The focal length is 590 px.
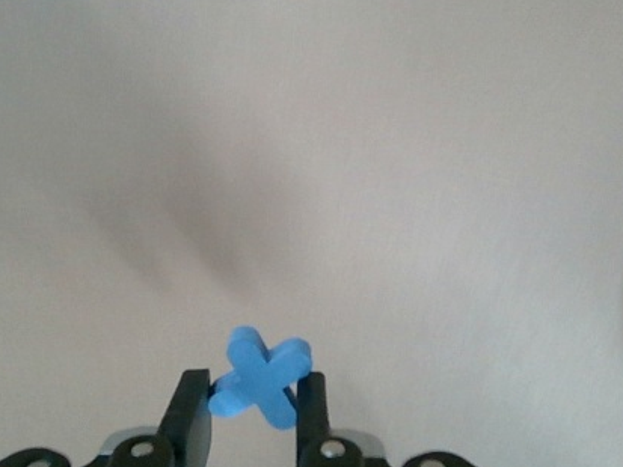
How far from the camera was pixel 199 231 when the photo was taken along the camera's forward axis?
222 millimetres

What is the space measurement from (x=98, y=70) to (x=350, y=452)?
0.161m

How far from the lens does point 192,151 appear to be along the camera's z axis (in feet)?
0.708

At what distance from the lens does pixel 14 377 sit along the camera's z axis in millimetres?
231

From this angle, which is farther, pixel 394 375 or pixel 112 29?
pixel 394 375

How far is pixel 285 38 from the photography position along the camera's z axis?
0.209 metres

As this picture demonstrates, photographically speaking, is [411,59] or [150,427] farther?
[150,427]

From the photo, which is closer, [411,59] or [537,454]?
[411,59]

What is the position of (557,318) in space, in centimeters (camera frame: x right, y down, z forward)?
(9.7, 3.4, 23.6)

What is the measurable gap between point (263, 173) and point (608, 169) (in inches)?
5.16

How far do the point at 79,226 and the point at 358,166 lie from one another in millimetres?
109

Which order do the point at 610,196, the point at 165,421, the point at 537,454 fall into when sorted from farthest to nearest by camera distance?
the point at 537,454, the point at 610,196, the point at 165,421

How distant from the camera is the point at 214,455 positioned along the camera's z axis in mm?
242

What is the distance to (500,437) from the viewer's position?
0.246m

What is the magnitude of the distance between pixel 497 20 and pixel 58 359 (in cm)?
21.2

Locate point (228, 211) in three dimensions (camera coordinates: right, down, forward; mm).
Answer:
(-32, -8, 221)

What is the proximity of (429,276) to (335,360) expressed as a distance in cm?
5.0

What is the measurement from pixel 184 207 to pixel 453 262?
105mm

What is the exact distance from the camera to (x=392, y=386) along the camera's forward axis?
0.784 ft

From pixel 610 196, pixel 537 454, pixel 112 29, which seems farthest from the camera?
pixel 537 454

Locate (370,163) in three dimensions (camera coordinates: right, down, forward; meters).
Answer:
(0.022, -0.026, 0.220)

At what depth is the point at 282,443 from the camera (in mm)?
242

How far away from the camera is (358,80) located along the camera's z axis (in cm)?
21.3
